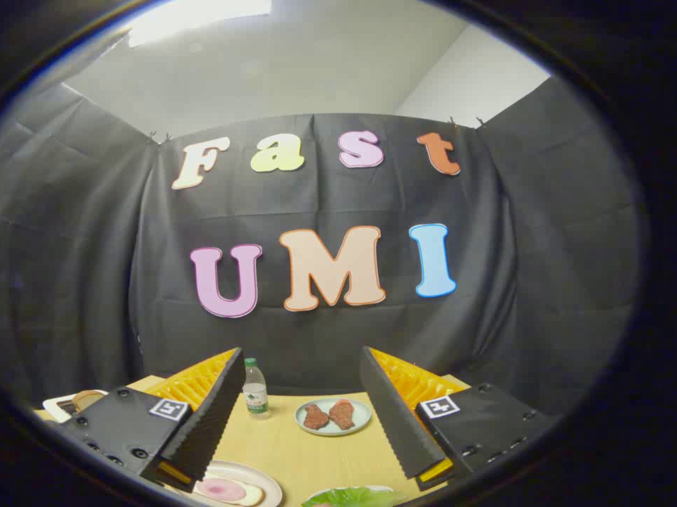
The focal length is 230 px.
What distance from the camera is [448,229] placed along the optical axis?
2.861 ft

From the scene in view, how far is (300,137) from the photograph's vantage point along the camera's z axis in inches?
35.79

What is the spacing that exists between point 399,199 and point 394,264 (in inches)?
11.68

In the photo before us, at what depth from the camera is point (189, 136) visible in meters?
0.913

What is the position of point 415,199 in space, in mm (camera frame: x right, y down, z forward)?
(316, -251, 886)

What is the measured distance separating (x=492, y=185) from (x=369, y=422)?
47.45 inches

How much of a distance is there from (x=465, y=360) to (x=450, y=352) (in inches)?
4.14

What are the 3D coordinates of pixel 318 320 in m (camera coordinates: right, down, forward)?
(-0.066, 0.266, 0.773)

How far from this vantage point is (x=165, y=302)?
2.412 ft

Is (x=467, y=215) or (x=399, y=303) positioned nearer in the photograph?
(x=399, y=303)

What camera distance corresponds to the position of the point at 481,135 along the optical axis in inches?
38.96

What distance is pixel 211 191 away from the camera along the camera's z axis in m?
0.844

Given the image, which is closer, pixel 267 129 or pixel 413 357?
pixel 413 357

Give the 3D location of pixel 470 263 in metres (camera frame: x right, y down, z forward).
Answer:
(0.547, 0.042, 0.846)

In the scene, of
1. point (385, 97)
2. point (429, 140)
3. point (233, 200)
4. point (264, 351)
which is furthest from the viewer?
point (385, 97)

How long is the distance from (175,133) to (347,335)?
5.572 feet

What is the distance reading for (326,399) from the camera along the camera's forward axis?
0.567 metres

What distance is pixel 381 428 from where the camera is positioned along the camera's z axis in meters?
0.420

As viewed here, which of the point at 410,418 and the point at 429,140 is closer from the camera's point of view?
the point at 410,418

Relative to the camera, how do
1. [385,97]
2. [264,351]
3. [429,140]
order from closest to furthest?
[264,351] < [429,140] < [385,97]

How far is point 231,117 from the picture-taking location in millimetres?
1149

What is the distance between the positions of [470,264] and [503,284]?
218 millimetres

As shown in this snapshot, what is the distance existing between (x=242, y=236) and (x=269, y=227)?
0.113 m
